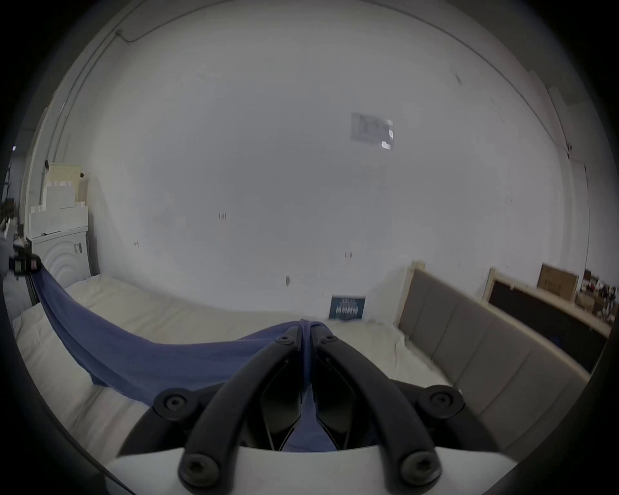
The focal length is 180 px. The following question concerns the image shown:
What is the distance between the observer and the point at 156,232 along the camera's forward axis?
0.788 meters

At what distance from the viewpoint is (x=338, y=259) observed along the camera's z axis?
33.09 inches

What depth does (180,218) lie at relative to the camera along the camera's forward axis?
30.85 inches

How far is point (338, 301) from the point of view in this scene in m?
0.876

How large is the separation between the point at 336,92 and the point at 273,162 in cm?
49.4

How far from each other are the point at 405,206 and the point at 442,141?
0.493 meters

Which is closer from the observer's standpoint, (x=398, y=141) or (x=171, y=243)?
(x=398, y=141)

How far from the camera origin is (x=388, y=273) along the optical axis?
857 millimetres

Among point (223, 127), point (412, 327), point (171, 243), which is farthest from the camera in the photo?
point (171, 243)

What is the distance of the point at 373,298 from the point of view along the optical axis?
879 millimetres

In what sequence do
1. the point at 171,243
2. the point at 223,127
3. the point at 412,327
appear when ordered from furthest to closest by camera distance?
1. the point at 171,243
2. the point at 223,127
3. the point at 412,327

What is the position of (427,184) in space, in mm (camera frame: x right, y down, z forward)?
(609, -327, 785)

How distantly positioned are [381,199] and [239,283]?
2.600 ft

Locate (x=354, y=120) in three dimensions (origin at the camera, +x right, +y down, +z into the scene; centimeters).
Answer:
(21.7, -61.3, 72.8)

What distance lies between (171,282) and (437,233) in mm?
1491

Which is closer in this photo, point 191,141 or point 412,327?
point 412,327

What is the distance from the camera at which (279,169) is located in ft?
2.508

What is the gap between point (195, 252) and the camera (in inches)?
32.00

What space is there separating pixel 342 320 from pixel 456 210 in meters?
0.883

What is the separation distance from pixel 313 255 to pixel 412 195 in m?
0.575

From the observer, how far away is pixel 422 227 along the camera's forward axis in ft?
2.699

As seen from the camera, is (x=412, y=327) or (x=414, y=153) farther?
(x=414, y=153)

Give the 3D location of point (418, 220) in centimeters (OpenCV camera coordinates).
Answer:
(55.3, -14.0, 81.6)
